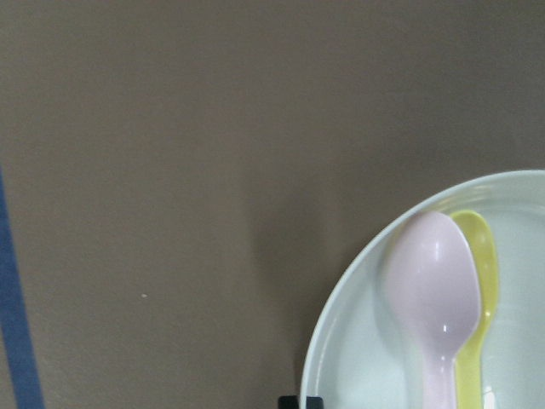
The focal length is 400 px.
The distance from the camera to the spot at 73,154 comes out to 14.8 cm.
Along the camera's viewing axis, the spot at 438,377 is 16.1 cm out.
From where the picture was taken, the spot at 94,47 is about 14.5 cm away.
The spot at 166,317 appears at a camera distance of 15.7 cm.
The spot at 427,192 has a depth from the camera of 16.1 cm.
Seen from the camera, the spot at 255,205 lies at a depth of 15.6 cm.
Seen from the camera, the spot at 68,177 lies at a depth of 14.9 cm.
